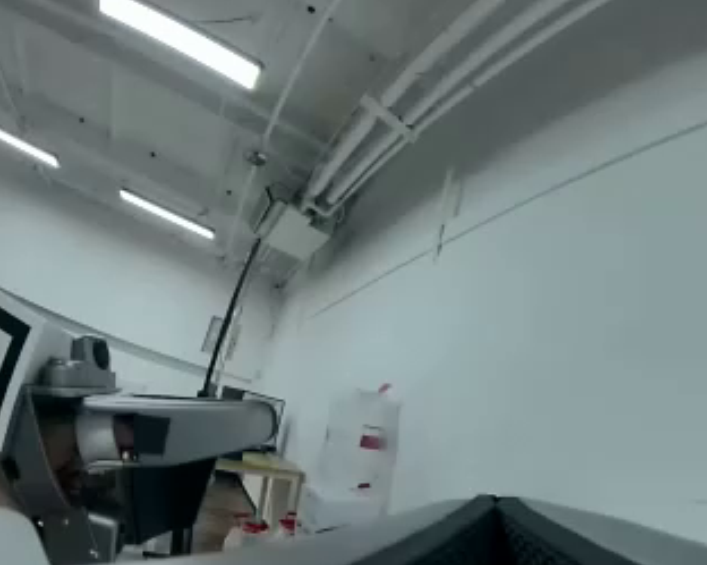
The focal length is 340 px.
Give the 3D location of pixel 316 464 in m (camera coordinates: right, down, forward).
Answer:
(-0.310, 1.172, 2.188)

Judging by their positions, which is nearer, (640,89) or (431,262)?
(640,89)

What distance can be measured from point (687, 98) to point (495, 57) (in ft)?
2.792

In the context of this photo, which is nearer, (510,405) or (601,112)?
(510,405)

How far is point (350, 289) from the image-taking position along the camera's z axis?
8.989 feet

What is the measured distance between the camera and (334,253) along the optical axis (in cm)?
363.0

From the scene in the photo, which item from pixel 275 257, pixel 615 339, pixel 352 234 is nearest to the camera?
pixel 615 339

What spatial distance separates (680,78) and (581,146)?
47.5cm

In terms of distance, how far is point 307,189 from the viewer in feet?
9.891

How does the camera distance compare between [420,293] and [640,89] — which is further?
[420,293]

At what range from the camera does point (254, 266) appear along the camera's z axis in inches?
212.73

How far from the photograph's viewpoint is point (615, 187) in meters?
0.876

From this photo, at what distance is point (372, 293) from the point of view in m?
2.327

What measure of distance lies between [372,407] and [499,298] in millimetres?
749

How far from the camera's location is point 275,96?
2.825 metres

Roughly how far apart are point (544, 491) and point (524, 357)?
0.419 meters

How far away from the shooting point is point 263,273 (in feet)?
18.196

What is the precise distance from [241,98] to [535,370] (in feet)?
9.814

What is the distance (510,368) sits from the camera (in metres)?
0.993

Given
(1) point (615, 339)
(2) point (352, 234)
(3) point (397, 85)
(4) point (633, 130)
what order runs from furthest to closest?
(2) point (352, 234) → (3) point (397, 85) → (4) point (633, 130) → (1) point (615, 339)

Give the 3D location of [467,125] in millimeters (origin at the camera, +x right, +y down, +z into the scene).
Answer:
(679, -1051, 2123)

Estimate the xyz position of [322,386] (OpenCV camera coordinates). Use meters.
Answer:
(-0.247, 0.746, 2.542)

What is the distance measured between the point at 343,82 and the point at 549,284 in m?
2.410
